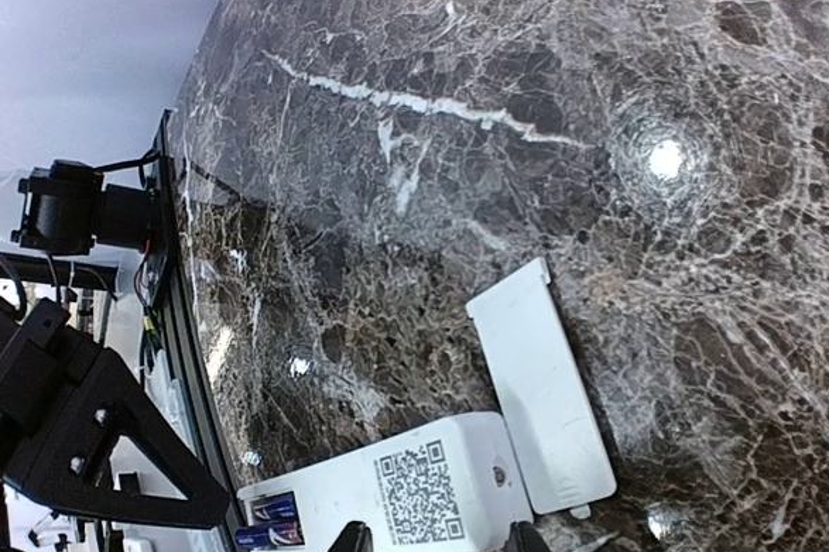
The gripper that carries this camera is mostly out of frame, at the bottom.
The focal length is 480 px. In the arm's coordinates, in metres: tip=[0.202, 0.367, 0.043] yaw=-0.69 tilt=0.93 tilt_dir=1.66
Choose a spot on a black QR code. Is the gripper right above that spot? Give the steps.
Black QR code: pixel (413, 476)
Spot straight below the gripper: (480, 528)
Gap right in the picture ≈ -0.022 m
Gap up in the picture ≈ 0.011 m
Picture right, in the arm's axes = (cos(yaw), sin(yaw)) = (cos(-0.69), sin(-0.69)) = (0.771, -0.637)
Picture up, in the arm's axes = (-sin(yaw), cos(yaw)) = (0.637, 0.771)
Move = gap right × picture right + gap up × picture up = -0.022 × (0.771, -0.637) + 0.011 × (0.637, 0.771) = (-0.010, 0.022) m
New position = tip + move = (0.202, 0.367) + (-0.010, 0.022) = (0.192, 0.389) m
Distance to move = √((-0.010)² + 0.022²) = 0.024 m
Lined up (within 0.02 m)? 0.024 ≥ 0.02, so no
